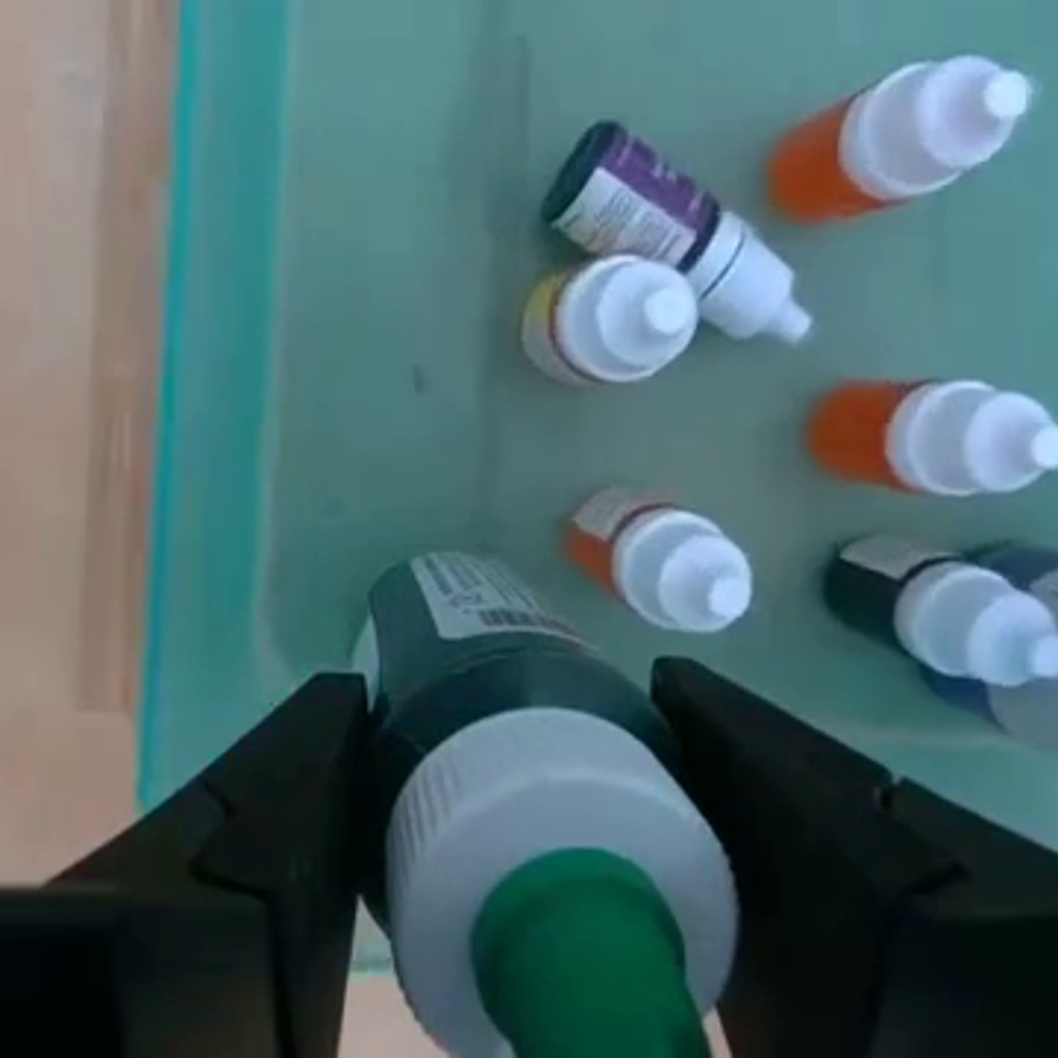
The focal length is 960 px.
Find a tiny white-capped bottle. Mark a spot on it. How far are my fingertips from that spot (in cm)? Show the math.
Where the fingertips would meet: pixel (513, 699), depth ~ 10.9 cm
Tiny white-capped bottle: pixel (645, 545), depth ~ 14.1 cm
Forward = object depth - fingertip depth = 14.1 - 10.9 = 3.2 cm
Right of the fingertips ~ 2.3 cm
Down from the fingertips ~ -1.7 cm
Distance = sqrt(forward**2 + right**2 + down**2) = sqrt(3.2**2 + 2.3**2 + (-1.7)**2) = 4.3 cm
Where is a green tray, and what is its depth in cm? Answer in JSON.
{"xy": [371, 439], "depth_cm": 16.3}
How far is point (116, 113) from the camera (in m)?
0.150
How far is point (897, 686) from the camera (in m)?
0.180
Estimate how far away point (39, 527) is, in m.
0.161
